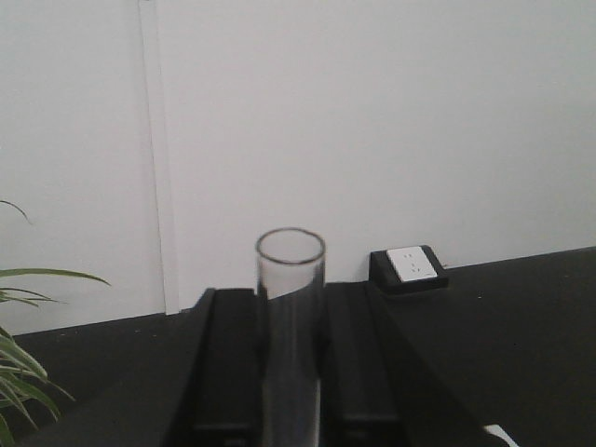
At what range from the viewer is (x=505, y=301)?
3.050 feet

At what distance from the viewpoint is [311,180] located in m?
0.934

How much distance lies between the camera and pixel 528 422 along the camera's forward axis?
59.7 centimetres

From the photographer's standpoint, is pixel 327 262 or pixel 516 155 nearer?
pixel 327 262

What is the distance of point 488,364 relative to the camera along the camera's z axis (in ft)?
2.368

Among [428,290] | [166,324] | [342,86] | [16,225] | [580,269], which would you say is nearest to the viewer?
[16,225]

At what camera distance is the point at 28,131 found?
2.469ft

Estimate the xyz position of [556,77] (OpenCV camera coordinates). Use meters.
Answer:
(0.617, -0.288, 1.067)

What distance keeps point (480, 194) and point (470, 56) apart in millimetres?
310

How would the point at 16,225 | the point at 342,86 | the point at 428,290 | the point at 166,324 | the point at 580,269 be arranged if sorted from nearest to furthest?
the point at 16,225
the point at 166,324
the point at 342,86
the point at 428,290
the point at 580,269

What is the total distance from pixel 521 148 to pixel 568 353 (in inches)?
19.97

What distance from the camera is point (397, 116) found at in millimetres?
962

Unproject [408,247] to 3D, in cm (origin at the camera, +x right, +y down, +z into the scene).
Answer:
(26.9, 9.8, 102.7)

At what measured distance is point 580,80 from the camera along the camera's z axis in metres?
1.090

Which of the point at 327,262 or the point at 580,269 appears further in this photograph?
the point at 580,269

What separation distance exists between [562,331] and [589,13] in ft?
2.390

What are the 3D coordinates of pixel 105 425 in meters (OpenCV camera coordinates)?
(-0.026, 0.032, 0.067)

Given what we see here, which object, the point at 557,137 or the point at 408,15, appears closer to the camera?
the point at 408,15

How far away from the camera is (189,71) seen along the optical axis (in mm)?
811

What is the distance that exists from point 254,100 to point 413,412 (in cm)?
82.2

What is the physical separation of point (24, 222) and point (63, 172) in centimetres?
10.5

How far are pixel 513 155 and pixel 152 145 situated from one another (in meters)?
0.808

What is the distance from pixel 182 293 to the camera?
90.1 cm
